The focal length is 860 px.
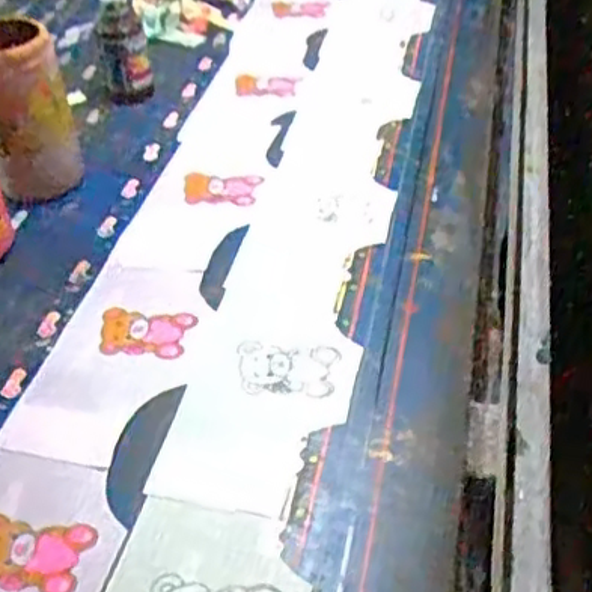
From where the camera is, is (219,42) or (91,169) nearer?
(91,169)

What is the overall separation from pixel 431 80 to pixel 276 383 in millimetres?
567

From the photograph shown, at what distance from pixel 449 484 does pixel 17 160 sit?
55.1 cm

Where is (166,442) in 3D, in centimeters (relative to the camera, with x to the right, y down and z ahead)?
(-10.2, 11.4, 66.7)

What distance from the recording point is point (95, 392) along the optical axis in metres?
0.703

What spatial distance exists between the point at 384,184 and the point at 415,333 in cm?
22.4

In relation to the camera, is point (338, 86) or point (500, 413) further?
point (338, 86)

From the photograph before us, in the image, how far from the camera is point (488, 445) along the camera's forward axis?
672mm

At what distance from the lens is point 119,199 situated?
917mm

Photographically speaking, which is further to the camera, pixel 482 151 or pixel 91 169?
pixel 482 151

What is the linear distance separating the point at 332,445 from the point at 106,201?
0.399m

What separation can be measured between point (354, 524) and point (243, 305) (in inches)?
10.07

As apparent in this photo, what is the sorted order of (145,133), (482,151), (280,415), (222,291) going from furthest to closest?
1. (482,151)
2. (145,133)
3. (222,291)
4. (280,415)

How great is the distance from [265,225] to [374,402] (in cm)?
26.2

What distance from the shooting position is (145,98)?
1043mm

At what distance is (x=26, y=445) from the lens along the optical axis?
666 mm

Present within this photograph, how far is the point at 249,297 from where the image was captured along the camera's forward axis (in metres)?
0.797

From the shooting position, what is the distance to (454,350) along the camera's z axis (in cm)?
76.2

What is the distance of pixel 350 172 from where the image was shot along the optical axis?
94.3 cm

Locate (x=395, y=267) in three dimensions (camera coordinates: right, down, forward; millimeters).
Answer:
(93, -26, 820)

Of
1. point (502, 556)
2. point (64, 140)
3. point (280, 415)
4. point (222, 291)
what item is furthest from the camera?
point (64, 140)

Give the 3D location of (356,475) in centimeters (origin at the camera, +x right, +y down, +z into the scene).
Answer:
(4.5, 13.5, 64.1)

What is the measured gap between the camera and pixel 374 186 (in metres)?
0.925
